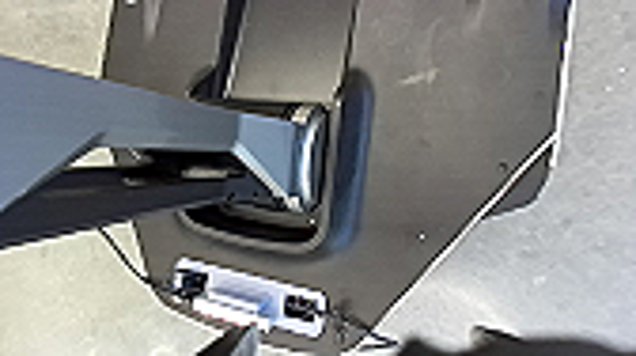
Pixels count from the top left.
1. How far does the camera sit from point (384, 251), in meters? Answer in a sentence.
The distance between the lens and point (384, 251) is 0.379 meters.
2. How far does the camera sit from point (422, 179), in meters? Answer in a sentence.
The distance between the lens and point (422, 179) is 0.373 meters.
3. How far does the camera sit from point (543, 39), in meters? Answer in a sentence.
The distance between the lens and point (543, 39) is 0.351 meters.
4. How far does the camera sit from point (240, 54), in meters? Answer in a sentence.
The distance between the lens and point (240, 54) is 0.507 meters.
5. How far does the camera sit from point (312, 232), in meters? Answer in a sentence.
The distance between the lens and point (312, 232) is 0.411 meters.
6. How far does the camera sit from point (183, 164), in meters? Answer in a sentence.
The distance between the lens and point (183, 164) is 0.322 meters.
